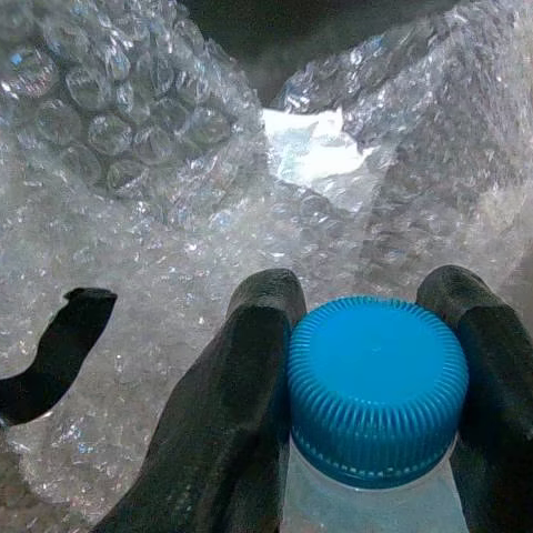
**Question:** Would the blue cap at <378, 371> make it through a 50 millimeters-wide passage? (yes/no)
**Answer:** Yes

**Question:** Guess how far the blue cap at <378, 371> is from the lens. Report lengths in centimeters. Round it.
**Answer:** 7

